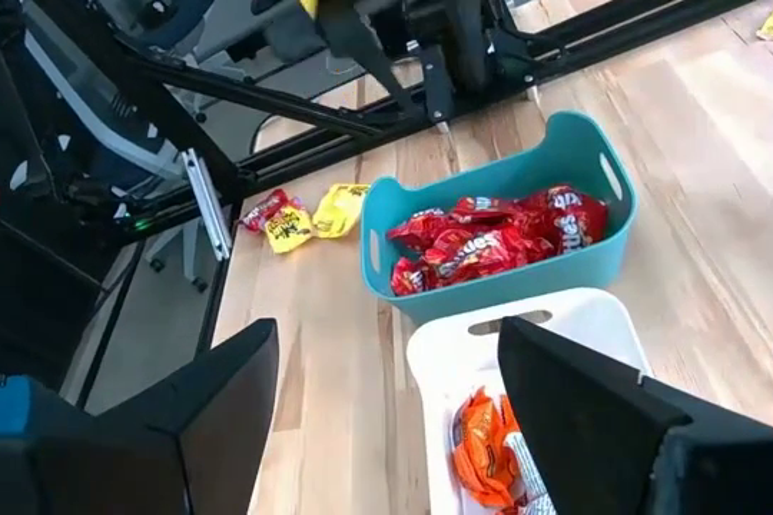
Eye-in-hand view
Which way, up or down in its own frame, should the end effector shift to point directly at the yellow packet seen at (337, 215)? Down.
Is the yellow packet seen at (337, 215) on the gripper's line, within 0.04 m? No.
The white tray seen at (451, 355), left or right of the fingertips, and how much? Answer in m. Right 0.063 m.
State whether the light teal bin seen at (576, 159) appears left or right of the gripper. Right.
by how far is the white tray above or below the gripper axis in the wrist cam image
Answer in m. Down 0.132 m.
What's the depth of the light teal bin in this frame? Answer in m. 0.396 m.
